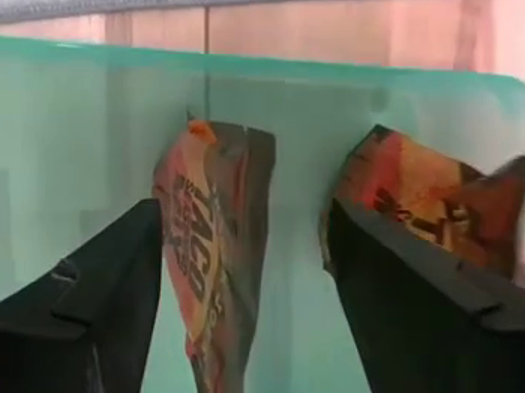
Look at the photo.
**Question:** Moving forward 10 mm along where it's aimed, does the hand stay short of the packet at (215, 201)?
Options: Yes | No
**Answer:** Yes

